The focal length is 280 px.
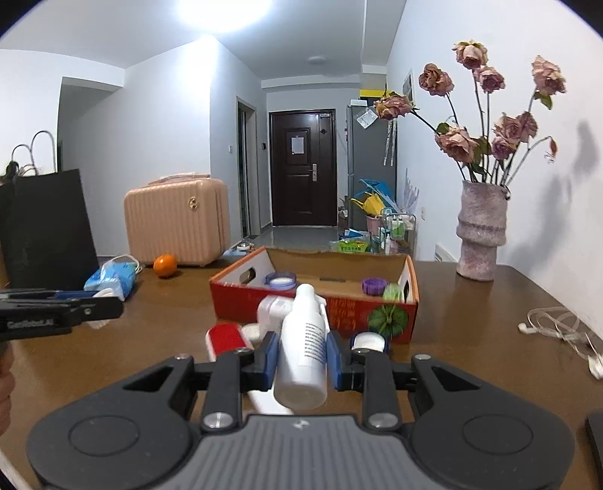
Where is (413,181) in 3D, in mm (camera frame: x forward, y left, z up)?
(2167, -945, 751)

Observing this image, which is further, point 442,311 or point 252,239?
point 252,239

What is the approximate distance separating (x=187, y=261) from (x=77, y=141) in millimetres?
4092

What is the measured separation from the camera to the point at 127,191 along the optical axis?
2950 mm

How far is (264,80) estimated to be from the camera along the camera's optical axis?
4.03 meters

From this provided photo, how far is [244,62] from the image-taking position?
3205 millimetres

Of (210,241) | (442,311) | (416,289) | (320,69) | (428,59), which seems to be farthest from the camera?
(320,69)

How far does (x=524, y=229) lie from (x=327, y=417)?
898 mm

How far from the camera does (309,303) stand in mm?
179

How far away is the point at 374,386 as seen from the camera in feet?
0.26

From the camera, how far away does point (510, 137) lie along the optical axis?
0.40 meters

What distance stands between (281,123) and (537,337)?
507.9cm

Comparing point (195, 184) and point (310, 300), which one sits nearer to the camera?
point (310, 300)

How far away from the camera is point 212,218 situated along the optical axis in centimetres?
70.9

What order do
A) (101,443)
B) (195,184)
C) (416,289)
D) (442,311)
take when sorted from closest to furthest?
(101,443) < (416,289) < (442,311) < (195,184)

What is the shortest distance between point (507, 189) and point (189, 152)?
9.886 feet

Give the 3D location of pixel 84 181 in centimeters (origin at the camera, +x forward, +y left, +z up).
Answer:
(297.5, 312.3, 127.0)

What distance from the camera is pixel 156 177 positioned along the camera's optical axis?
9.361 feet

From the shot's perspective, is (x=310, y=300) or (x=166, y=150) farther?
(x=166, y=150)

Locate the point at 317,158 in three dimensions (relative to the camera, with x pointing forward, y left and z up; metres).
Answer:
(4.689, -0.270, 1.970)

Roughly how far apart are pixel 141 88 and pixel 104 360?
3.64 metres

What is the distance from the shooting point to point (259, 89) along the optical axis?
403.7 cm

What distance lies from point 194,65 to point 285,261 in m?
3.11
